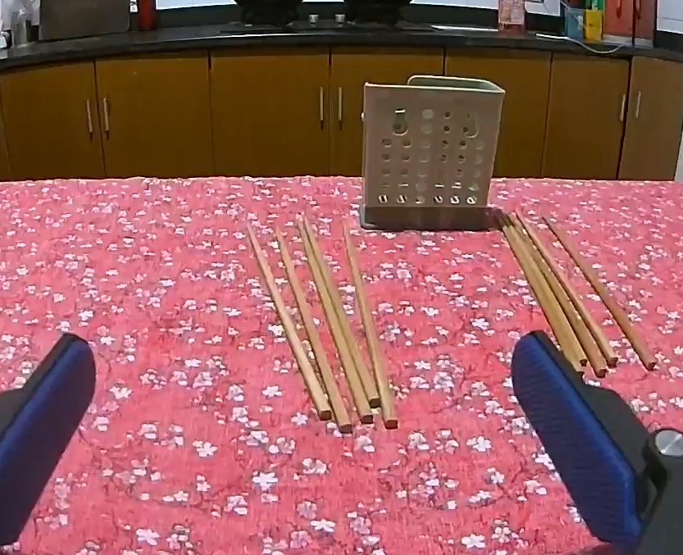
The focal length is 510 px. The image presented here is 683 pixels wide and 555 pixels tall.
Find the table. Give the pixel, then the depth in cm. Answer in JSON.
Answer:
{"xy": [61, 287], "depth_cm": 36.9}

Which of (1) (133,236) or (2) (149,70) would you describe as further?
(2) (149,70)

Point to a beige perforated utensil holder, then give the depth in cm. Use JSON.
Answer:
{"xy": [431, 152], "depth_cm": 45.4}

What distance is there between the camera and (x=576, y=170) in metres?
1.750

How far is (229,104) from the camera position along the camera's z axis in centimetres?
146.1

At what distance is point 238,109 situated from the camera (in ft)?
4.840

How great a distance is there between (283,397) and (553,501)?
0.160 metres

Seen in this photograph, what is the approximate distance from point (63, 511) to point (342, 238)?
33.9 cm

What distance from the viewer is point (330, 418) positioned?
0.899 ft

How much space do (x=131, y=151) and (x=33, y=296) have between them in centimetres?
128.6

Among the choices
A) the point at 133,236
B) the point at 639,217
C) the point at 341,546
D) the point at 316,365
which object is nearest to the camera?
the point at 341,546

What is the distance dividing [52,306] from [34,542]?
0.212m

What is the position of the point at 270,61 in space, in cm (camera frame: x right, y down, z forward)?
(-21.2, -64.8, 141.3)

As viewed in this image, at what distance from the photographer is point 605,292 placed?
1.271 ft

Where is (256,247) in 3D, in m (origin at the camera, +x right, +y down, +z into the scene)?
(-0.075, -0.026, 0.440)

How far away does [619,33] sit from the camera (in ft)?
5.535

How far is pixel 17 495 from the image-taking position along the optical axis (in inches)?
2.58

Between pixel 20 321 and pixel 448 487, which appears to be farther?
pixel 20 321

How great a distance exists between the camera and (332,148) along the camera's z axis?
62.42 inches
